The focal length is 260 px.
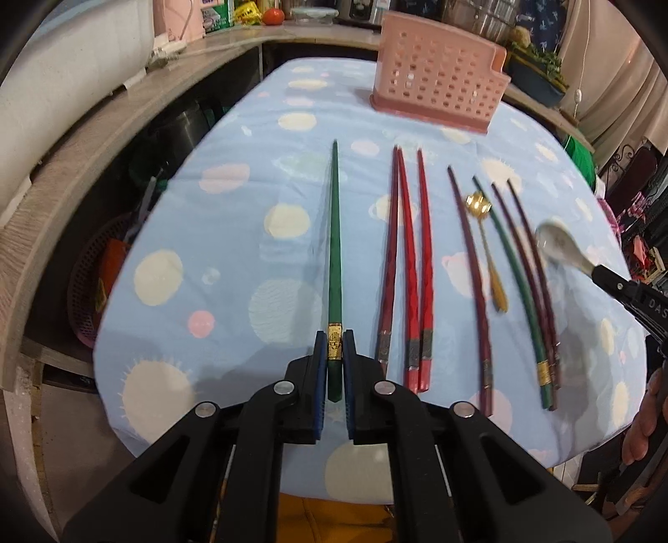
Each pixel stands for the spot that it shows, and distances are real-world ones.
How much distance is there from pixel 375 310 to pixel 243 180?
15.9 cm

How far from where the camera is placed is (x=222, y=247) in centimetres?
17.6

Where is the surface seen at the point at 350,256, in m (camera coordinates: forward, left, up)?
(0.180, -0.011, 0.010)

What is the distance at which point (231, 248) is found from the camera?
17.6 cm

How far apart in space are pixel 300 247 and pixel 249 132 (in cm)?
16.8

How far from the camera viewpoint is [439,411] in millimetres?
67

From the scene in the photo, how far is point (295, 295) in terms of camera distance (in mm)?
163

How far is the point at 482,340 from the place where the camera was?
0.15 m

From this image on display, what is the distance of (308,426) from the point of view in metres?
0.06

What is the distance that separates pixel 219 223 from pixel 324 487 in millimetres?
197

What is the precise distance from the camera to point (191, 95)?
0.40m

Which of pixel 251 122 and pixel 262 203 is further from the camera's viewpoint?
pixel 251 122

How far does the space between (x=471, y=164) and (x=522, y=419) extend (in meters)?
0.27

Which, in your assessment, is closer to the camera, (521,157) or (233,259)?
(233,259)

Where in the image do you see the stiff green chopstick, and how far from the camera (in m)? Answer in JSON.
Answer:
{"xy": [334, 250], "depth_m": 0.168}

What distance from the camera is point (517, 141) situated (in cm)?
31.7

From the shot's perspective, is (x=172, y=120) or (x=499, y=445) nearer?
(x=499, y=445)

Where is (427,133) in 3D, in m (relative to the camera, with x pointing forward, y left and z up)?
(0.274, -0.116, 0.172)
